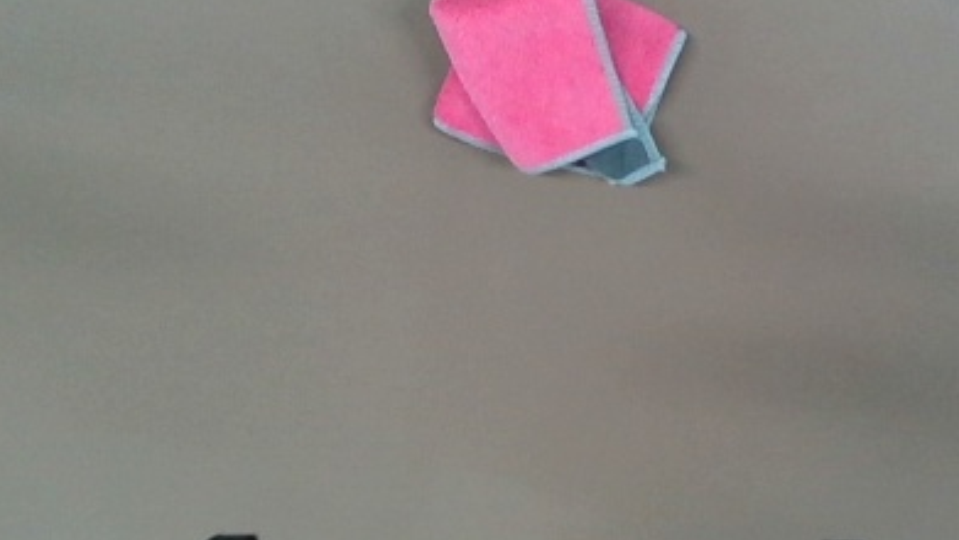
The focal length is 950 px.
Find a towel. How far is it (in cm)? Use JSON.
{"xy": [560, 74], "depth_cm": 51.1}
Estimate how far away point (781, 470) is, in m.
0.619
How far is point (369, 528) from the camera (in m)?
0.626
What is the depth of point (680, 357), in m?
0.596
